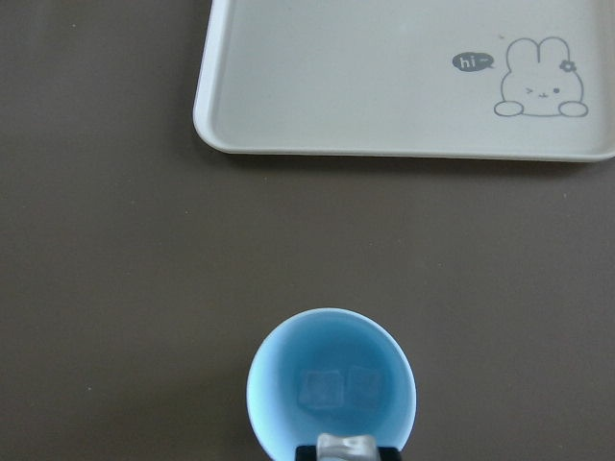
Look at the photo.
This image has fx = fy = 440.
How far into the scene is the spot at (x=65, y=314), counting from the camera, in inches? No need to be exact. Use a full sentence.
Relative to the camera, the spot at (x=65, y=314) sits at a depth of 13 inches.
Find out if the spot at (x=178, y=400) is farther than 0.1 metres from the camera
Yes.
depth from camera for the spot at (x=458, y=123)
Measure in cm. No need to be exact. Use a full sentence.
The spot at (x=458, y=123) lies at roughly 31 centimetres from the camera.
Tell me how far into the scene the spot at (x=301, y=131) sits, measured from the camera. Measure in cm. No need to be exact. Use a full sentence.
Looking through the camera, the spot at (x=301, y=131) is about 33 centimetres away.
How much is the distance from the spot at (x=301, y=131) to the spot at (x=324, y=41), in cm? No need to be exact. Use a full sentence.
Between the spot at (x=301, y=131) and the spot at (x=324, y=41), the distance is 8 centimetres.
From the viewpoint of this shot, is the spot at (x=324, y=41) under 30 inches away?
Yes.
